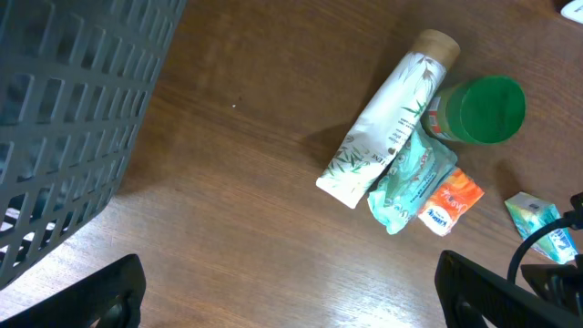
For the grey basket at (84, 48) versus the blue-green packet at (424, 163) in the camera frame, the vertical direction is up.
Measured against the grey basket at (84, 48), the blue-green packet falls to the right in the image.
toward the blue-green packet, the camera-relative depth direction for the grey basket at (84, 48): farther
